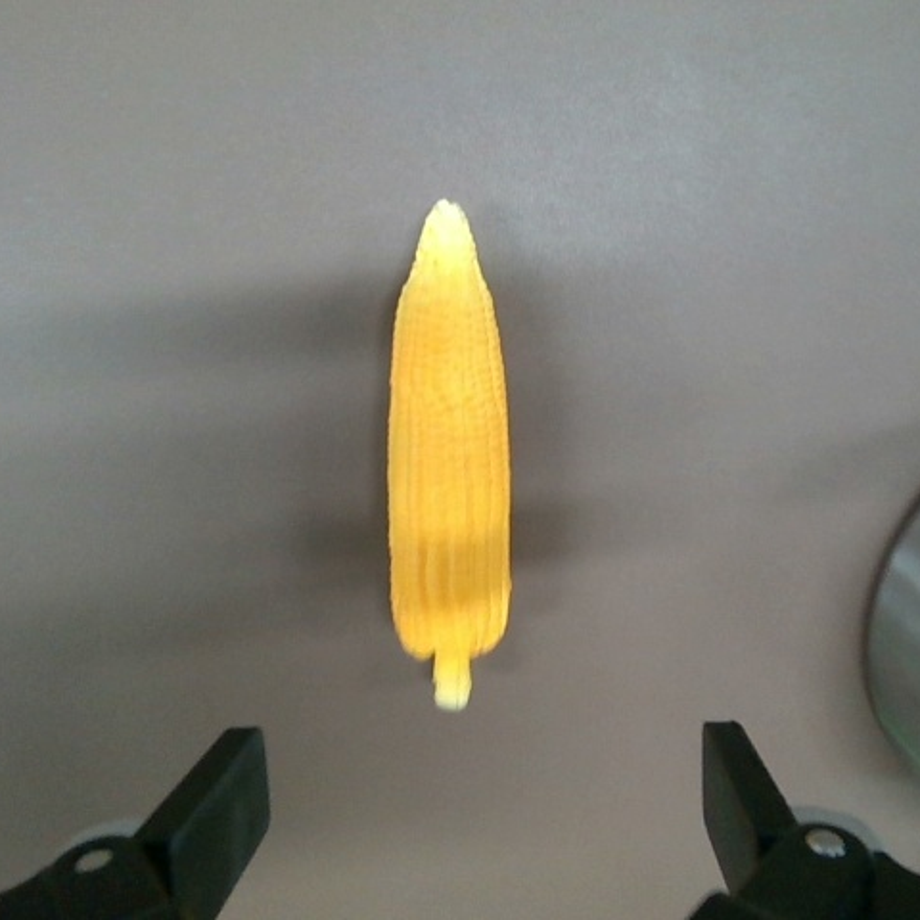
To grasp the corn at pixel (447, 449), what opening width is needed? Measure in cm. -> To grasp the corn at pixel (447, 449), the gripper must open about 4.6 centimetres.
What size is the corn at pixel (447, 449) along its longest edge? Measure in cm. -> The true length of the corn at pixel (447, 449), not its pixel size, is 21.2 centimetres.
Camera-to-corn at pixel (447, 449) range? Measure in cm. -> The camera depth at the corn at pixel (447, 449) is 27.4 centimetres.
